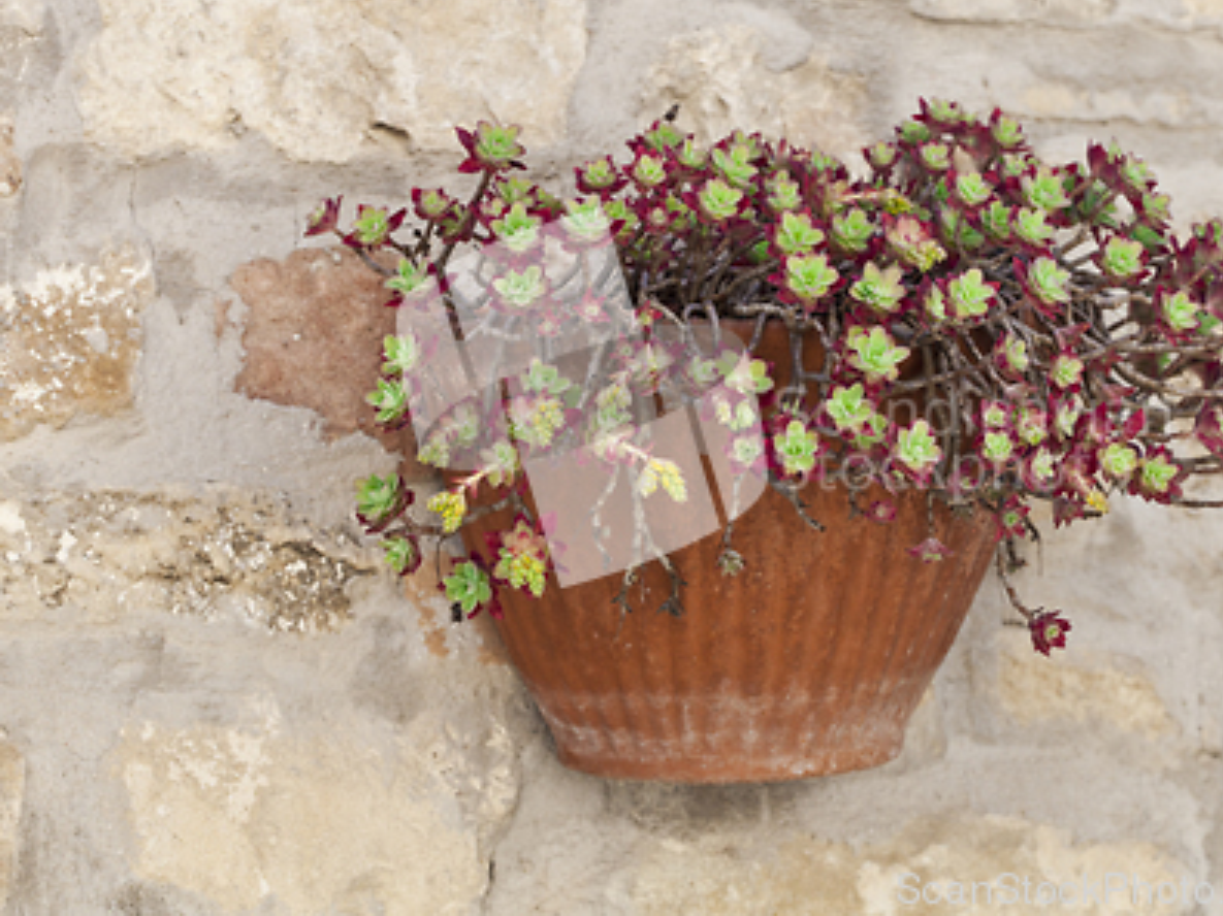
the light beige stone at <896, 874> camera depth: 45 inches
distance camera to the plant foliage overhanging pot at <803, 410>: 38 inches
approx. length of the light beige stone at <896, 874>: 12 inches
